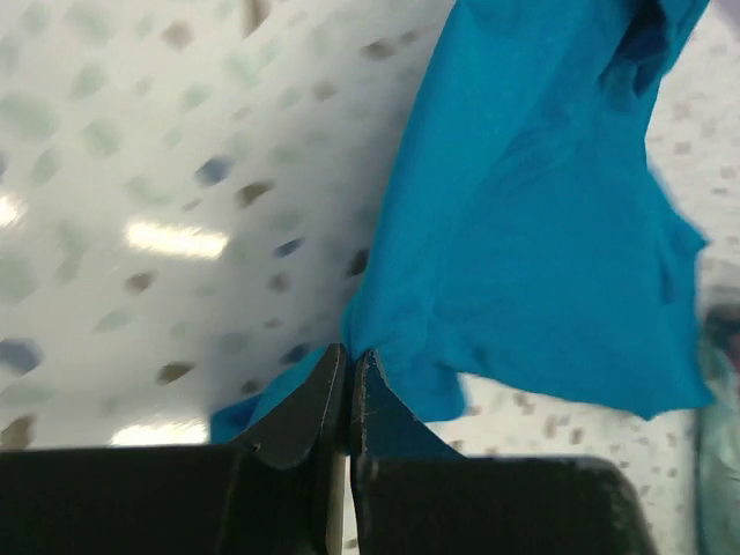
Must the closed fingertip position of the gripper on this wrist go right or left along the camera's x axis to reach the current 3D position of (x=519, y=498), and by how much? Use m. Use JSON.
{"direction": "right", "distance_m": 0.018}

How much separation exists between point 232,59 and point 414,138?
0.104m

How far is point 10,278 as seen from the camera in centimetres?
17.8

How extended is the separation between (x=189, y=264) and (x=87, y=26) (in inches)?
4.37

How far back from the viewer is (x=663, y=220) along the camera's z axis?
0.440 m

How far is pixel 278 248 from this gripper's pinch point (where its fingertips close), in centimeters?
11.1

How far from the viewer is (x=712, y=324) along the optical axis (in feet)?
1.718

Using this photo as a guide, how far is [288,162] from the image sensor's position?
0.244 metres

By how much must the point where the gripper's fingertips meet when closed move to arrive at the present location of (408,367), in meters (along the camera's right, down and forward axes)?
(0.027, 0.028, 0.126)

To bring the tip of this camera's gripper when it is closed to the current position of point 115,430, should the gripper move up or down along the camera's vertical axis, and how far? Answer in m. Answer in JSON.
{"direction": "down", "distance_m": 0.041}

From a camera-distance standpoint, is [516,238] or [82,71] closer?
[82,71]

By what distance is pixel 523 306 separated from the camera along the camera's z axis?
0.333 metres

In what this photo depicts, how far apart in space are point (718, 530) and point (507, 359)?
0.390 m

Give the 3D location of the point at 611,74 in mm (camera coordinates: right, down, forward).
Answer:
(193, -171, 369)

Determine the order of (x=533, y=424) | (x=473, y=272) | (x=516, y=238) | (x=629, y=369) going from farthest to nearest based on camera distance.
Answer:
(x=629, y=369) → (x=533, y=424) → (x=516, y=238) → (x=473, y=272)

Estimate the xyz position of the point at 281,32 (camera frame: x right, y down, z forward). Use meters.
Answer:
(-0.052, -0.135, 0.244)

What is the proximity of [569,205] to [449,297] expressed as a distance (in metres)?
0.146

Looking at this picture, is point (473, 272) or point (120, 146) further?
point (473, 272)

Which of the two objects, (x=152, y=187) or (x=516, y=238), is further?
(x=516, y=238)

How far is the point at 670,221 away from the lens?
1.461 feet

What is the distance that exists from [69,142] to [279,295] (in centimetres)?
11.5

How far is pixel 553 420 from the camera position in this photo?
369mm

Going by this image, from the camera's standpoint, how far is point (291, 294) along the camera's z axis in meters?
0.244

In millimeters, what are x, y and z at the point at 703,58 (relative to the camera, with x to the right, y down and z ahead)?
(403, -275, 551)

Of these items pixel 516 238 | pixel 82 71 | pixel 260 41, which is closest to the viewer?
pixel 82 71

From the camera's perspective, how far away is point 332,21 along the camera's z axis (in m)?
0.261
